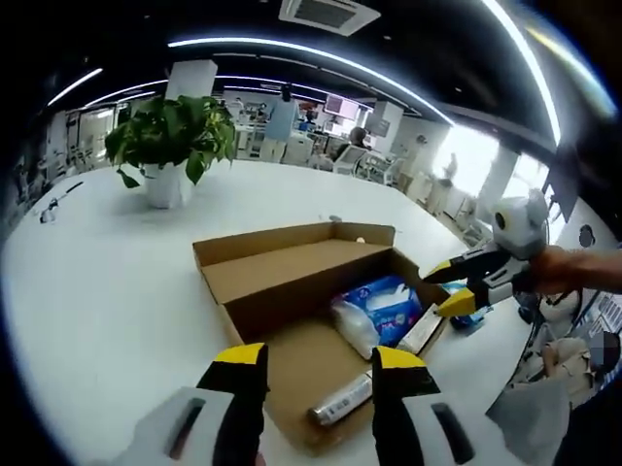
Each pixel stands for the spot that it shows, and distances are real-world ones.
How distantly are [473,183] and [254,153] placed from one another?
436.1cm

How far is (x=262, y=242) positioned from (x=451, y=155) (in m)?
5.094

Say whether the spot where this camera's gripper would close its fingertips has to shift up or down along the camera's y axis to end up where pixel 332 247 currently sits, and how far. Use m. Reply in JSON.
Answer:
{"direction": "up", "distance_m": 0.058}

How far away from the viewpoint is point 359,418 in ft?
0.570

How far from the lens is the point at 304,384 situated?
0.200 meters

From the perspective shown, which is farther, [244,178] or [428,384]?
[244,178]

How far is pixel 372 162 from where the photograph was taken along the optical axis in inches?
124.47

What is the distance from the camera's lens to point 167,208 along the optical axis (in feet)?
1.354

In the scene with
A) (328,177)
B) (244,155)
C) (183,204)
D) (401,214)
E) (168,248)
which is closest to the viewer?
(168,248)

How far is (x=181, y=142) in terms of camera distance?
30.9 centimetres

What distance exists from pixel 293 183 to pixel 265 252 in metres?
0.492

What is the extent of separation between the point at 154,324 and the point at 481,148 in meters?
5.275

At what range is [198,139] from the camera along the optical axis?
349 millimetres

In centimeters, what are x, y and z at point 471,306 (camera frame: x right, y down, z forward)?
(16.2, 5.8, 16.9)

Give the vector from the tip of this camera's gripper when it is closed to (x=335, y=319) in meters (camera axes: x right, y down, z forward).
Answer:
(0.026, 0.047, 0.156)

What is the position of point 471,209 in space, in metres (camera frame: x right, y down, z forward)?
(3.138, -0.873, 3.307)

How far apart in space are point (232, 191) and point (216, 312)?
0.435 meters

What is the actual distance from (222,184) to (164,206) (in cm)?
23.0

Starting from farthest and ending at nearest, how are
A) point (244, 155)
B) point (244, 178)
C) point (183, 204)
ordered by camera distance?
point (244, 155) > point (244, 178) > point (183, 204)

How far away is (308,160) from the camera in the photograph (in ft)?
9.148

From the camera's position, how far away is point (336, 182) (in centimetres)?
93.4

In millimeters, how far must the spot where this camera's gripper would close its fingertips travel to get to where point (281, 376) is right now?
129

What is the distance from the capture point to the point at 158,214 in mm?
386

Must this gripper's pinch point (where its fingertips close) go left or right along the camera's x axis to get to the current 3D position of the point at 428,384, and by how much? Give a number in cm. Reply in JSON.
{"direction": "right", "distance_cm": 5.3}

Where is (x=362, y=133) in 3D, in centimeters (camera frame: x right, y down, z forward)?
(51.7, -143.8, 216.1)
